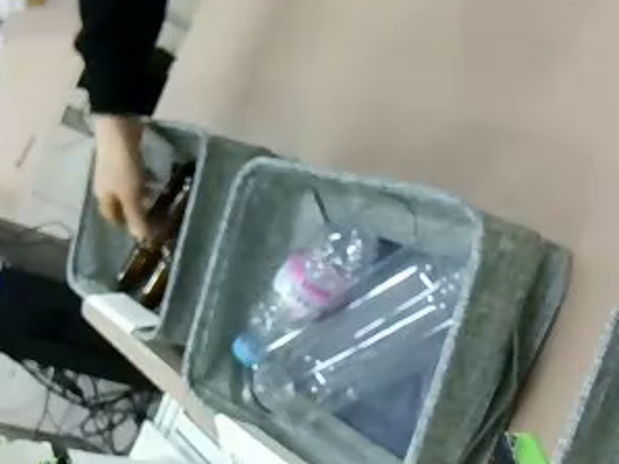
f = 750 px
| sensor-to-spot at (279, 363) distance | 67.0 centimetres. |
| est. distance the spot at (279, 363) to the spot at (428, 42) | 32.6 centimetres. |
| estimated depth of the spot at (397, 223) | 61.2 centimetres. |
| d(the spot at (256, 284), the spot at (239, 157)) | 13.0 centimetres. |
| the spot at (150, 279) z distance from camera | 88.2 centimetres. |
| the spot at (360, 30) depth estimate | 78.1 centimetres. |
